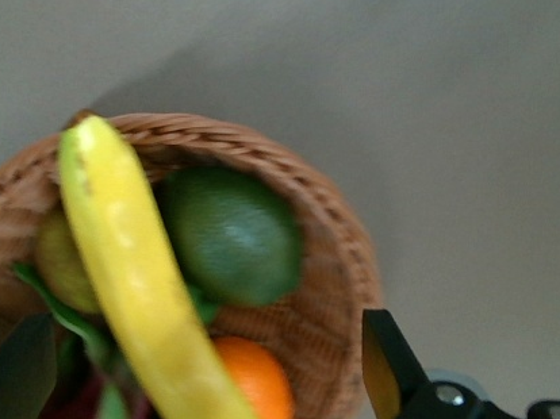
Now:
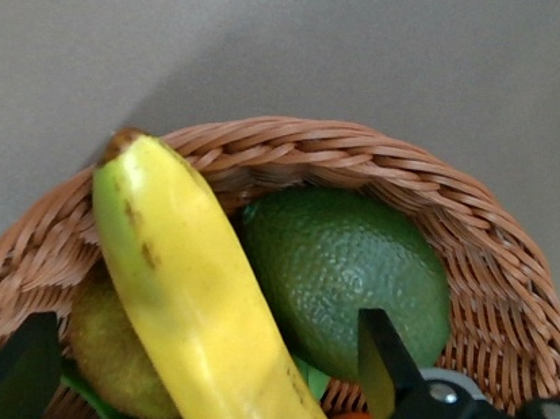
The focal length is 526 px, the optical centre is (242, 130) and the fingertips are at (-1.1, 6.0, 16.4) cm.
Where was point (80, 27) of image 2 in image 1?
[70, 31]
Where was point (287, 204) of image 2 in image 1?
[196, 175]
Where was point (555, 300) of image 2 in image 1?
[371, 267]
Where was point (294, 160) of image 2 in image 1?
[198, 145]
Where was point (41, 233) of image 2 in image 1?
[23, 170]
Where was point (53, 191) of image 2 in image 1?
[34, 144]
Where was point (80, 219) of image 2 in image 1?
[50, 164]
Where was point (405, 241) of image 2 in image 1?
[271, 211]
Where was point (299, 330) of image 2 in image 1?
[192, 260]
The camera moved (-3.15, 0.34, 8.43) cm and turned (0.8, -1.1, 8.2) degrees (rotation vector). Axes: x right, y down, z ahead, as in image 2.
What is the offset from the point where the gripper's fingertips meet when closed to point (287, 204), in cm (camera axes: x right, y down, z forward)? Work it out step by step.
Match in image 1: (196, 175)
Lens distortion: small
With the camera's turn undone = (196, 175) rotated by (-0.8, 1.1, -8.2) degrees = (213, 188)
Shift in x = 213 - 287 = -74 px
Pixels from centre = 213 - 242 = -29 px
Depth = (focal length × move right - pixels from centre × move ahead) / shift = (526 × (-3.15) - (-29) × 8.43) / (-74) = (-1656.9 - (-244.47)) / (-74) = -1412.43 / (-74) = 19.1 cm
Right of the camera = (x - centre x) × depth / focal length = (287 - 242) × 19.1 / 526 = 1.6 cm
Down from the camera = (y - centre y) × depth / focal length = (204 - 130) × 19.1 / 526 = 2.7 cm
From the fingertips = (right, down, depth) - fingertips = (1.6, 2.7, 19.1) - (-1.1, 6.0, 16.4) = (2.7, -3.3, 2.7) cm
Is that point where the fingertips would close? no
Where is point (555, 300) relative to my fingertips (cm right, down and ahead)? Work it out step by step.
Match in image 1: (371, 267)
Lens distortion: small
With the camera's turn undone = (371, 267) rotated by (-0.8, 1.1, -8.2) degrees = (401, 255)
Shift in x = 401 - 555 = -154 px
Pixels from centre = 401 - 242 = 159 px
Depth = (focal length × move right - pixels from centre × move ahead) / shift = (526 × (-3.15) - 159 × 8.43) / (-154) = (-1656.9 - 1340.37) / (-154) = -2997.27 / (-154) = 19.5 cm
Right of the camera = (x - centre x) × depth / focal length = (555 - 242) × 19.5 / 526 = 11.6 cm
Down from the camera = (y - centre y) × depth / focal length = (300 - 130) × 19.5 / 526 = 6.3 cm
From the fingertips = (right, down, depth) - fingertips = (11.6, 6.3, 19.5) - (-1.1, 6.0, 16.4) = (12.7, 0.3, 3.1) cm
Is that point where the fingertips would close? no
